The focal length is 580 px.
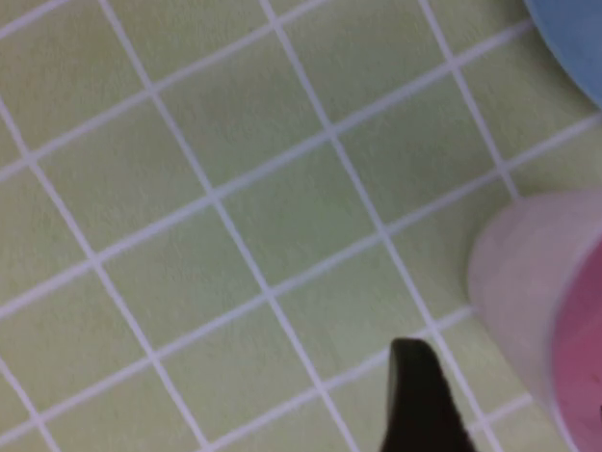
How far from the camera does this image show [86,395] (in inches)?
9.78

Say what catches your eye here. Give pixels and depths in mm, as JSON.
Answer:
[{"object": "cup wall", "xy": [520, 286], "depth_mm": 196}]

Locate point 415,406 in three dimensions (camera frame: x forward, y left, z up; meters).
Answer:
(0.087, -0.017, -0.027)

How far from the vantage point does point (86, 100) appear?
0.241 m

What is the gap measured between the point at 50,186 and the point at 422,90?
6.27 inches

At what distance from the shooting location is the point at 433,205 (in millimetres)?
250

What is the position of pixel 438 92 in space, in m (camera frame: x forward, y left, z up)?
(0.248, -0.058, 0.056)

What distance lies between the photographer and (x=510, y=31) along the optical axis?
24.8cm

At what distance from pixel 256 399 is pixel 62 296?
0.092m

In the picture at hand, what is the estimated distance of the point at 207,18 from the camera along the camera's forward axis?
0.241 metres

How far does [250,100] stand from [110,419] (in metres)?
0.147

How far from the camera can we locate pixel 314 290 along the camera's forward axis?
24.9 centimetres

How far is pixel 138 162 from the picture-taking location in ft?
0.798

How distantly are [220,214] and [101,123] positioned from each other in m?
0.060

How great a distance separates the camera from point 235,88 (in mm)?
243
